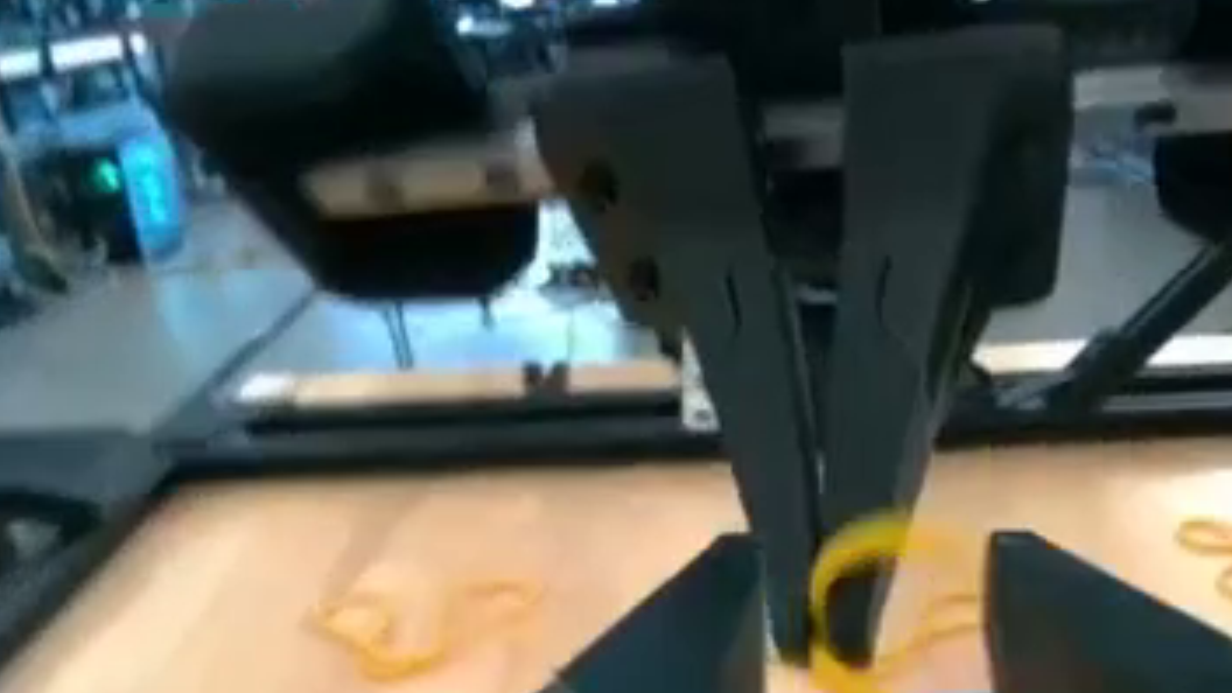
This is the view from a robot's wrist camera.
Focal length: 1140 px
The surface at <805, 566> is twenty-one centimetres above the table.
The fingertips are twenty-two centimetres off the table.
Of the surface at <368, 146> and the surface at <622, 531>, the surface at <368, 146> is higher.
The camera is twenty-eight centimetres above the table.
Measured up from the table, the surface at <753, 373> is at twenty-two centimetres.
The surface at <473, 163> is twenty-four centimetres above the table.
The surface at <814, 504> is twenty-one centimetres above the table.
